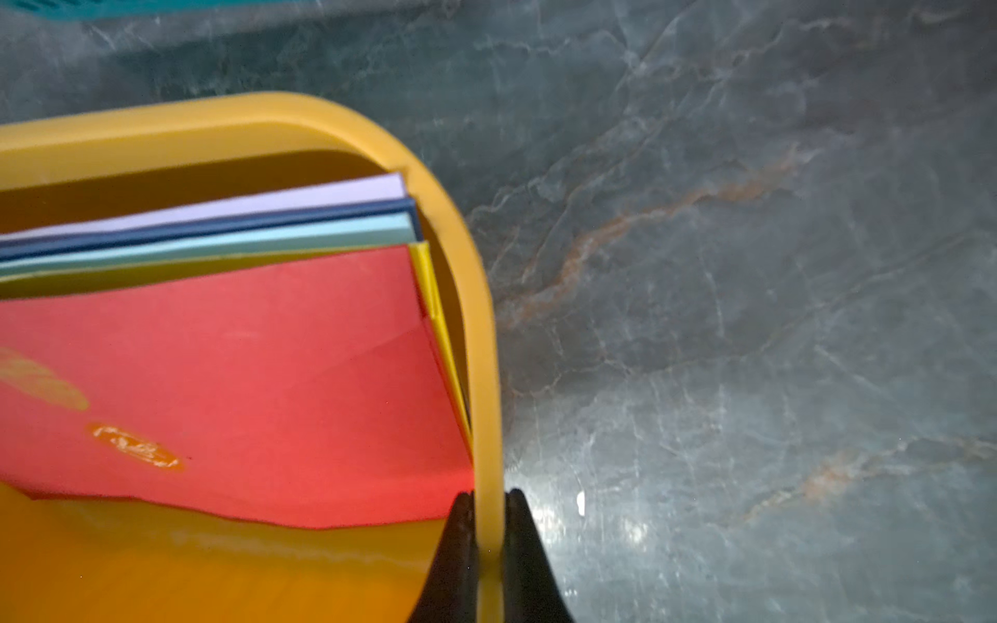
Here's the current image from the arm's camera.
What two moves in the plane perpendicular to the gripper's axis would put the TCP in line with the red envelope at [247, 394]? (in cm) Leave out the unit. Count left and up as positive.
6.9, 2.4
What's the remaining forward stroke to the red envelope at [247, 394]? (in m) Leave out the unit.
0.015
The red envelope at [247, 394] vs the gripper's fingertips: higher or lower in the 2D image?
higher
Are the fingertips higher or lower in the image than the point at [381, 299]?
lower
